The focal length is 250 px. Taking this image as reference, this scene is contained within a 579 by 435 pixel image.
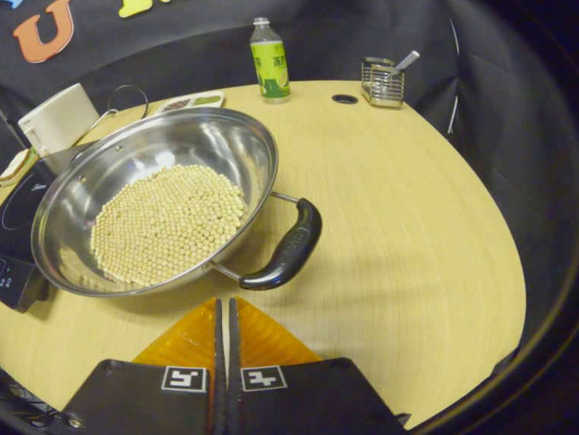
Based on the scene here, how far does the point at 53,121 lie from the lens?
0.326m

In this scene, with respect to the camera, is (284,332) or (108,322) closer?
(284,332)

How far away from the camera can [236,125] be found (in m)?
0.252

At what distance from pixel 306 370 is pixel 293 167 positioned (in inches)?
10.46

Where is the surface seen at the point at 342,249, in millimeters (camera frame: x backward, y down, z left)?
(-217, 32, -50)

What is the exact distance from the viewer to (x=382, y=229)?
0.751 feet

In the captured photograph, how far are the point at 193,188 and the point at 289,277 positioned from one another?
192 mm

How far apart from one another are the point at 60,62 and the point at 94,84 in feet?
0.643

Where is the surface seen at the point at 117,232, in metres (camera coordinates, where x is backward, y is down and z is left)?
(-0.228, 0.022, 0.195)

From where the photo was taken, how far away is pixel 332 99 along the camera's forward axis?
0.447 meters

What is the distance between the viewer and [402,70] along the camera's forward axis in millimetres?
347

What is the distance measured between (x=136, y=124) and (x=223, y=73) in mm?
502

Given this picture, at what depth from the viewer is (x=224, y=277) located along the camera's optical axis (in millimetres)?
201

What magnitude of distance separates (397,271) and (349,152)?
19.4cm

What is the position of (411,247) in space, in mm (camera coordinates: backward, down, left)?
(-212, 33, -120)

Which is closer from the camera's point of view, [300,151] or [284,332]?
[284,332]

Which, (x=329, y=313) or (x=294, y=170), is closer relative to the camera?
(x=329, y=313)

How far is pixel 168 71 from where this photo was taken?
22.18 inches

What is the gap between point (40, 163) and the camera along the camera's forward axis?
296 mm

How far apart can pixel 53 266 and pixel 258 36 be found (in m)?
0.502

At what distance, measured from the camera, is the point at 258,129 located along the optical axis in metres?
0.226

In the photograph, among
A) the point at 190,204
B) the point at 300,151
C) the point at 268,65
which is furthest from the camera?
the point at 268,65

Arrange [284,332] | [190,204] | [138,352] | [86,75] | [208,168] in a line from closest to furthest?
[284,332], [138,352], [190,204], [208,168], [86,75]
